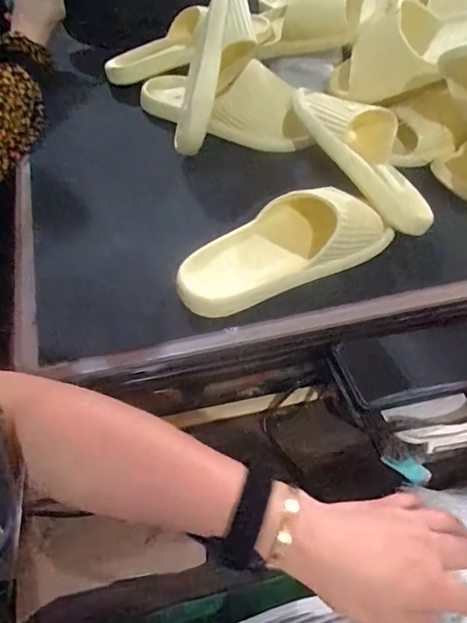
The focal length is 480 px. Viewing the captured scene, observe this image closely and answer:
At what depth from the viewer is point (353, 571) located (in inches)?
11.81

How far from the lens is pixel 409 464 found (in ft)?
1.524

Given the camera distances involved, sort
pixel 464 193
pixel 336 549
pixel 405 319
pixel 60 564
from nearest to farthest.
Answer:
1. pixel 336 549
2. pixel 60 564
3. pixel 405 319
4. pixel 464 193

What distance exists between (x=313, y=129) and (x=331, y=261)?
160 mm

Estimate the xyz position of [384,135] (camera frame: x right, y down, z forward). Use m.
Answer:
(0.178, -0.207, 0.568)

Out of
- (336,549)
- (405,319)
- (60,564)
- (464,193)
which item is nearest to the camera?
(336,549)

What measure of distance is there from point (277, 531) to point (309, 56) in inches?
25.21

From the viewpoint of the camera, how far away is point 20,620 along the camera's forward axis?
38.3 centimetres

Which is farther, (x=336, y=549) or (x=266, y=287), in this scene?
(x=266, y=287)

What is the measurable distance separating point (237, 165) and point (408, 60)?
0.230 meters

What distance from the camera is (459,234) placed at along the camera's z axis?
2.141ft

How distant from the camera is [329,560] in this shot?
0.991ft

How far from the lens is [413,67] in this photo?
55.2 centimetres

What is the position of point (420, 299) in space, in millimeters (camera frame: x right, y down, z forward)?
(186, -12, 480)

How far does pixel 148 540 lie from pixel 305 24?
67.9cm

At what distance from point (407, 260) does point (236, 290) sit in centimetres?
35.5

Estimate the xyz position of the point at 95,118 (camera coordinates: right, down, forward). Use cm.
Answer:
(-18.6, -26.0, 65.2)

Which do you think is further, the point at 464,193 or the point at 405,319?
the point at 464,193

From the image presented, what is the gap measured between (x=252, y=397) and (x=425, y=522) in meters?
0.219

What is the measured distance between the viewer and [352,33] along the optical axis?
2.148ft

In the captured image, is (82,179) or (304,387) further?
(82,179)

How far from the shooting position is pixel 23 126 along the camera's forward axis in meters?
0.599

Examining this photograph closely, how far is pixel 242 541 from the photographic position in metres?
0.425
